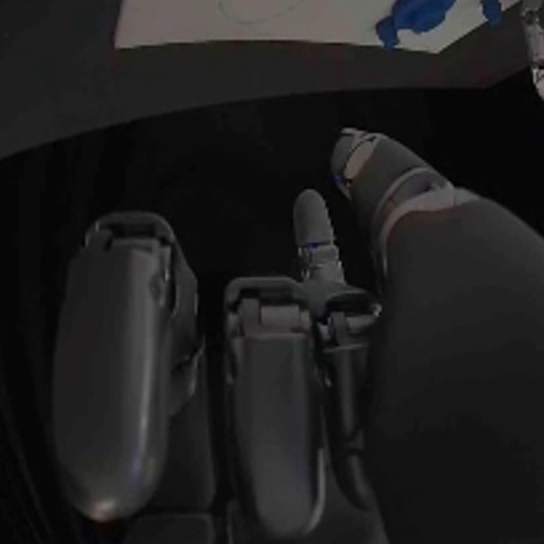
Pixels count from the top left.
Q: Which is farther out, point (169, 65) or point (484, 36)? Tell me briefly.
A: Point (484, 36).
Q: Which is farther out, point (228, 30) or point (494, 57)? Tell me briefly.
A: Point (494, 57).
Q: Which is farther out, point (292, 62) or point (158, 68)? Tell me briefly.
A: Point (292, 62).
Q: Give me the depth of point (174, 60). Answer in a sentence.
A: It's about 266 millimetres away.
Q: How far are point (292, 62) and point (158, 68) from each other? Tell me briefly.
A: About 136 millimetres.
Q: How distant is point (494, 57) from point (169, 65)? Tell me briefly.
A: About 544 millimetres apart.
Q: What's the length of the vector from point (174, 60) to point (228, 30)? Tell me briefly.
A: Around 48 millimetres.
